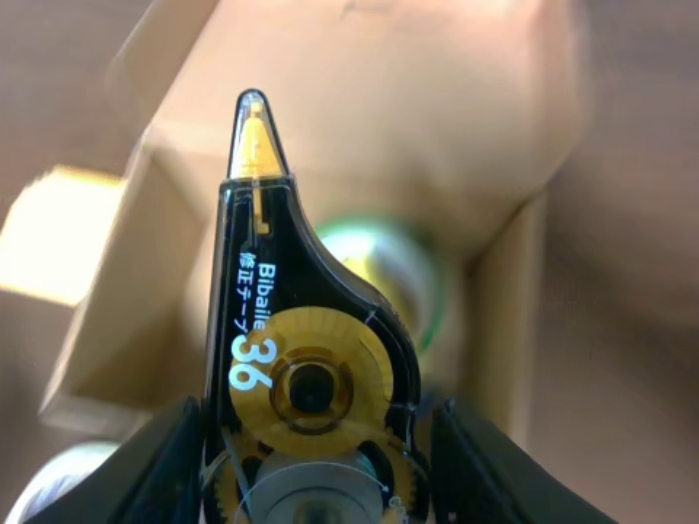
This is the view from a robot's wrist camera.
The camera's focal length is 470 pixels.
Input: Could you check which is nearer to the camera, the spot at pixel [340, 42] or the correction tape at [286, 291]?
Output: I'd say the correction tape at [286, 291].
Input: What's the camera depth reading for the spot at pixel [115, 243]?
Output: It's about 208mm away.
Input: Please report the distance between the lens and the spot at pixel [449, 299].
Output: Depth: 304mm.
